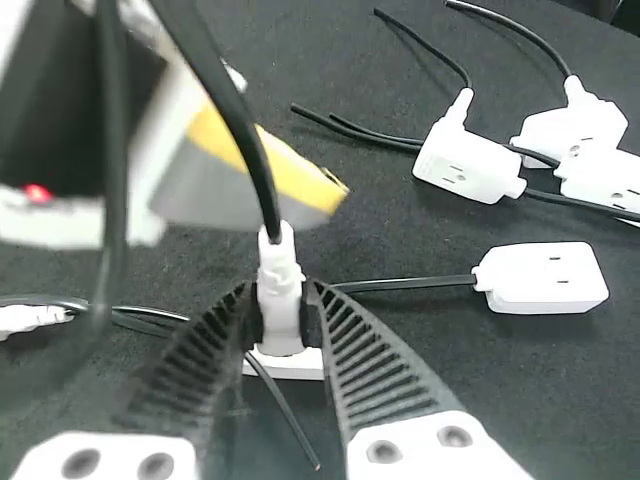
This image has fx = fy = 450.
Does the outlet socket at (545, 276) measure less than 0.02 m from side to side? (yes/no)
no

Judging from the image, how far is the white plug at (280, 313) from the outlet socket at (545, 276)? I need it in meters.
around 0.139 m

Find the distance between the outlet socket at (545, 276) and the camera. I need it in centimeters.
around 20.4 cm

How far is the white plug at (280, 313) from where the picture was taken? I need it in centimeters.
around 12.2 cm

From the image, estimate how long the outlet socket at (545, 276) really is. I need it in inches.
around 2.1 in

